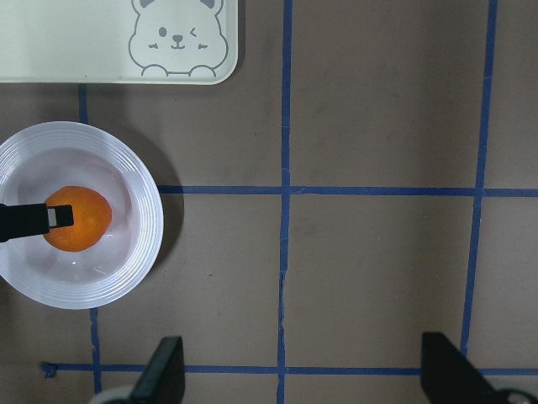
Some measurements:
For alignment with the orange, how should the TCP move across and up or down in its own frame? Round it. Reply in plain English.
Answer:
Just 21 cm to the left and 2 cm up.
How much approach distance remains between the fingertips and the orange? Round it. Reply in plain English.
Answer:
About 27 cm along the axis.
